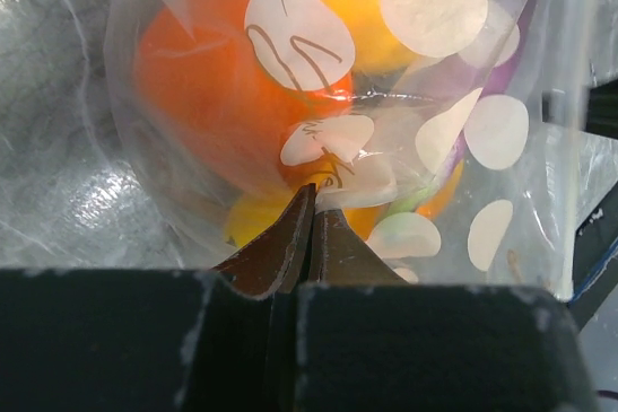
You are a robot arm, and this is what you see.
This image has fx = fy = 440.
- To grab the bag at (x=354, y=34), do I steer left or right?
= right
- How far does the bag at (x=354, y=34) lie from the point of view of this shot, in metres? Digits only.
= 0.143
